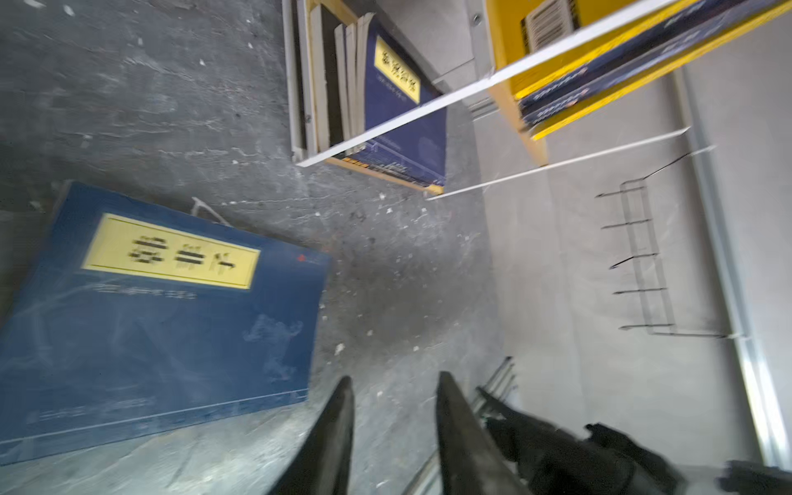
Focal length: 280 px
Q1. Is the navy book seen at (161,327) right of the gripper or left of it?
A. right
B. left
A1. B

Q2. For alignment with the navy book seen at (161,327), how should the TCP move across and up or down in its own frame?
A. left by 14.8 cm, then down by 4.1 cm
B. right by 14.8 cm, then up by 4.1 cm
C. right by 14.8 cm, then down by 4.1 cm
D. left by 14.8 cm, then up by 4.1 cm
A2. A

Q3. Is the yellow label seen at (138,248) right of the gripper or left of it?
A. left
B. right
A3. A

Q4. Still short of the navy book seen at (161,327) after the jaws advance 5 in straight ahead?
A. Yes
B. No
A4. B

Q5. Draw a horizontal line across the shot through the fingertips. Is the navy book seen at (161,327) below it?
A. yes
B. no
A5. B

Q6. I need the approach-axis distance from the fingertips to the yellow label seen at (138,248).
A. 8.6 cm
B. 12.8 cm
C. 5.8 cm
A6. A

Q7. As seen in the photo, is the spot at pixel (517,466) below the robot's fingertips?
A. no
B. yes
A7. B

